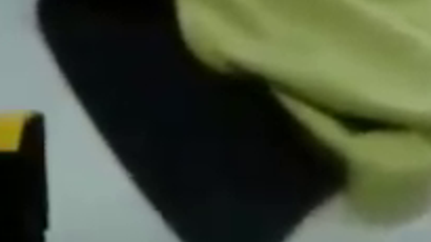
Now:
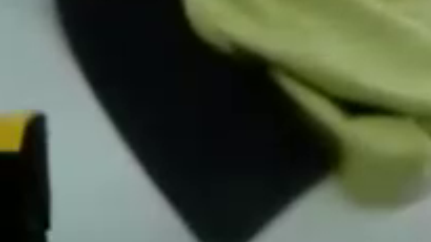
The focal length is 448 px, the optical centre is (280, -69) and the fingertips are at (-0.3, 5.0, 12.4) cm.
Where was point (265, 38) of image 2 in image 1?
[263, 56]
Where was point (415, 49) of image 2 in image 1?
[417, 58]
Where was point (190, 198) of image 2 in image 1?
[190, 222]
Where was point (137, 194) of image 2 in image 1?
[134, 215]
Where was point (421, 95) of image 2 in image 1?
[427, 108]
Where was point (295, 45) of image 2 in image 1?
[294, 61]
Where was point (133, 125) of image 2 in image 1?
[129, 147]
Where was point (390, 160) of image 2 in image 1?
[396, 176]
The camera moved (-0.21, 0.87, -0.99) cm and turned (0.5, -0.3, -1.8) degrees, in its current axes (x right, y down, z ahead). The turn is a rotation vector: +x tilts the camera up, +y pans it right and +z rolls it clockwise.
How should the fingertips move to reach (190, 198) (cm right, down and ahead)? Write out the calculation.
Same point in image 1: (190, 222)
Lens distortion: too large to triangulate
Depth by eye ≈ 17.1 cm
Right of the camera ≈ -4.0 cm
Down from the camera ≈ 11.9 cm
Offset = (right, down, depth) - fingertips = (-4.0, 11.9, 17.1) - (-0.3, 5.0, 12.4) = (-3.7, 6.9, 4.7) cm
Would closing now pinch that exact spot? no
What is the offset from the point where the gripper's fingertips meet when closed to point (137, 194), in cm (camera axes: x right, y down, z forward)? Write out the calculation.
Same point in image 1: (134, 215)
Lens distortion: too large to triangulate
Depth by eye ≈ 16.3 cm
Right of the camera ≈ -6.2 cm
Down from the camera ≈ 11.4 cm
Offset = (right, down, depth) - fingertips = (-6.2, 11.4, 16.3) - (-0.3, 5.0, 12.4) = (-5.9, 6.4, 3.9) cm
Would closing now pinch that exact spot? no
